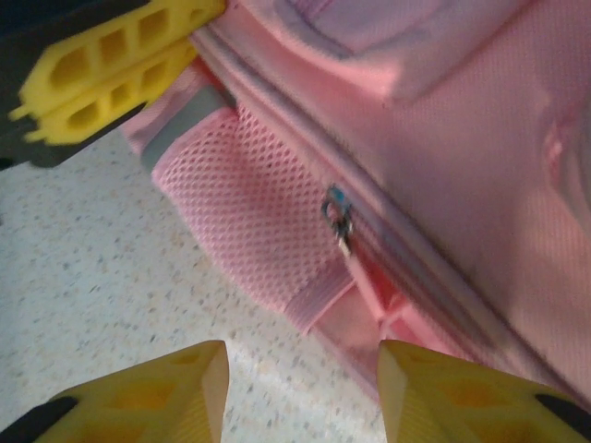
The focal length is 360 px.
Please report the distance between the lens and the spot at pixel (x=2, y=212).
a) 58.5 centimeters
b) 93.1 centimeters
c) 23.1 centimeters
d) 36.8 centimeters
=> c)
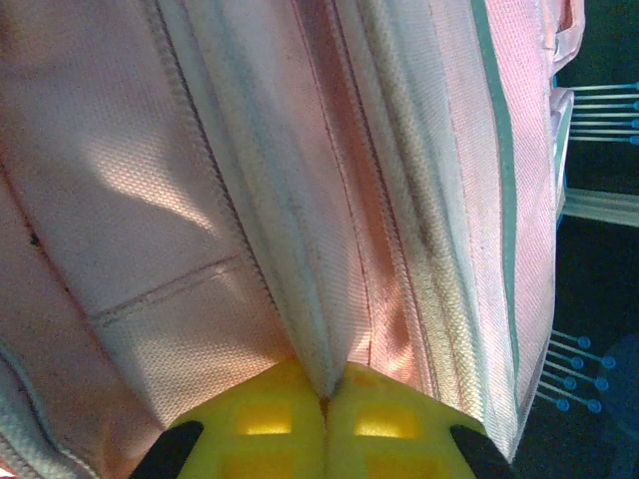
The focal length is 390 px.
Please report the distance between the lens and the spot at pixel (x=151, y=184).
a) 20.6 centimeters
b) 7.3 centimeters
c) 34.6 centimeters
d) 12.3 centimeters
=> b)
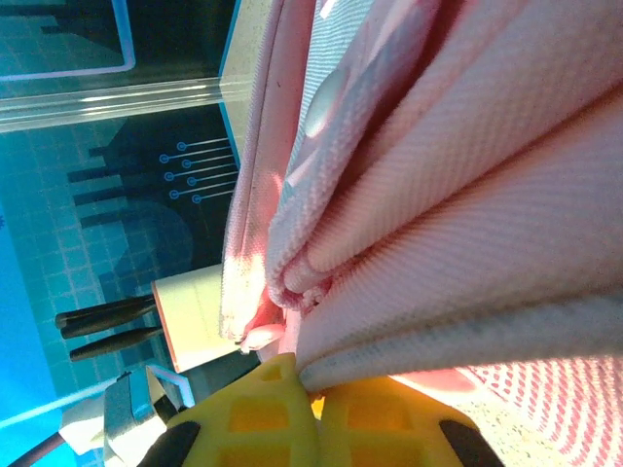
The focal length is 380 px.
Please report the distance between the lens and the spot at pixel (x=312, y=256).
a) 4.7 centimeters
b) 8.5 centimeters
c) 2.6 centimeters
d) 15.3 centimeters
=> b)
